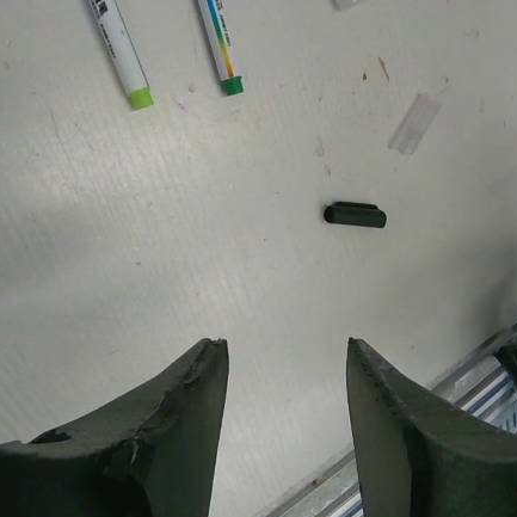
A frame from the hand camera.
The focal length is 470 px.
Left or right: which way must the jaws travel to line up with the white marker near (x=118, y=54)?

left

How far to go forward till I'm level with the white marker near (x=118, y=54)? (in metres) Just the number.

0.123

